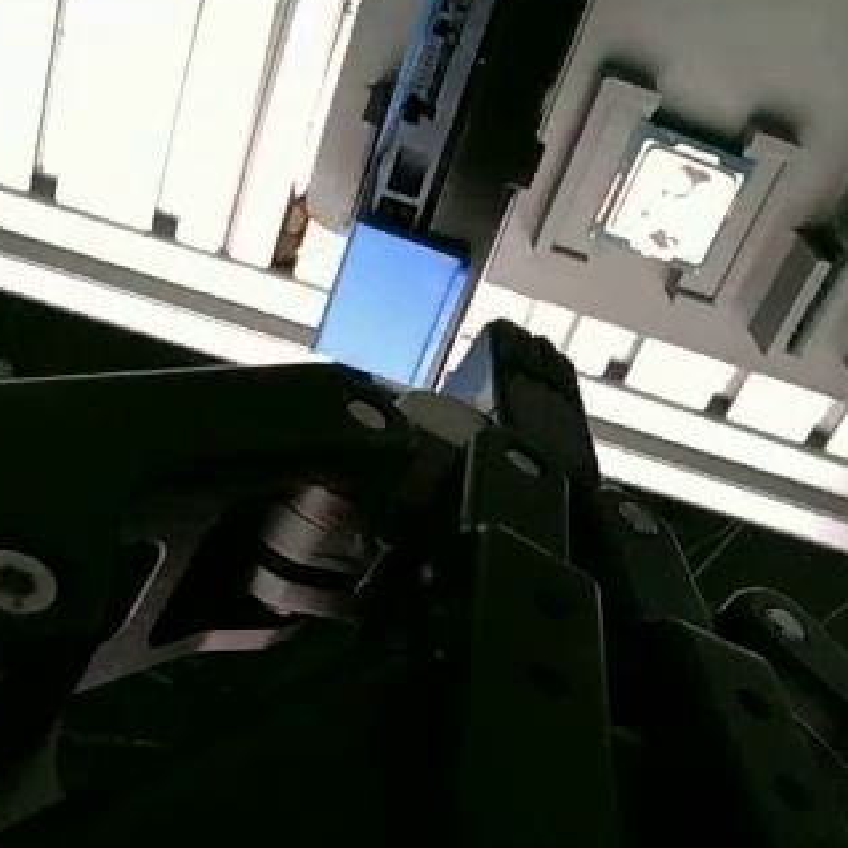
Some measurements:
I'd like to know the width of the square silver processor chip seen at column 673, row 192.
About 3.4 centimetres

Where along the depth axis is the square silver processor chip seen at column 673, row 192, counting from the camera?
About 31.3 centimetres

